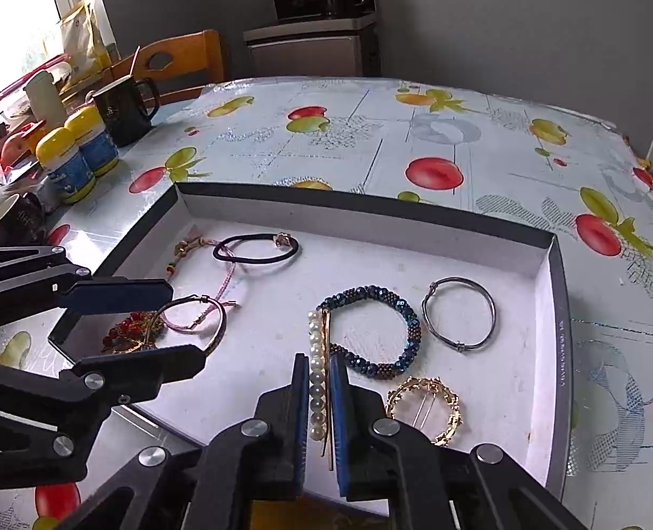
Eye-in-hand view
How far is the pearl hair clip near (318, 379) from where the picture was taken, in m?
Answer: Looks like 0.120 metres.
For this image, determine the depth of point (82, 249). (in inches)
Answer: It's 11.2 inches away.
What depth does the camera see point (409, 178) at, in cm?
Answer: The camera is 28.5 centimetres from point (409, 178).
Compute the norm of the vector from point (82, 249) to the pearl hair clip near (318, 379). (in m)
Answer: Roughly 0.315 metres in a straight line.
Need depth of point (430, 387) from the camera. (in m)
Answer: Estimated at 0.150 metres.
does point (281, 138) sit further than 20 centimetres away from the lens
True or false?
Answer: True
